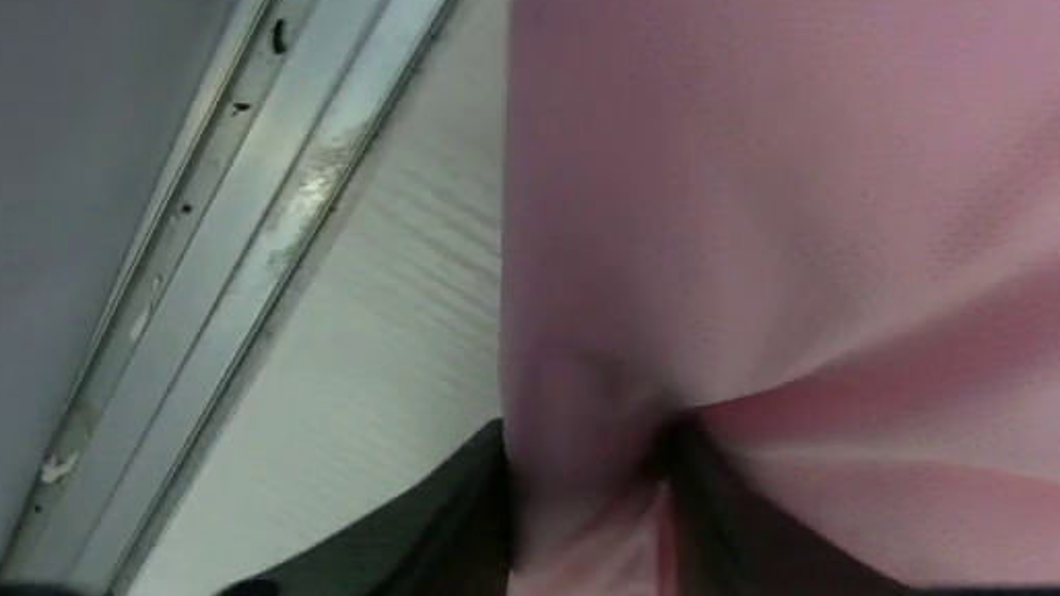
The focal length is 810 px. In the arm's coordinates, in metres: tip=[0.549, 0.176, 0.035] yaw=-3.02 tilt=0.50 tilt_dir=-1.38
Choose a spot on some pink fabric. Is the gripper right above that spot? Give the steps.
Pink fabric: pixel (898, 178)
Spot straight below the gripper: (597, 434)
Offset right in the picture ≈ 0.048 m
Offset up in the picture ≈ 0.049 m
Picture right, in the arm's axes = (cos(yaw), sin(yaw)) = (cos(-3.02), sin(-3.02)) = (-0.993, -0.121)
Picture up, in the arm's axes = (-sin(yaw), cos(yaw)) = (0.121, -0.993)
Move = offset right × picture right + offset up × picture up = 0.048 × (-0.993, -0.121) + 0.049 × (0.121, -0.993) = (-0.042, -0.054) m
Goal = tip + move = (0.549, 0.176) + (-0.042, -0.054) = (0.507, 0.122) m
Distance to move = √((-0.042)² + (-0.054)²) = 0.068 m
Lined up (within 0.02 m)? 0.068 ≥ 0.02, so no
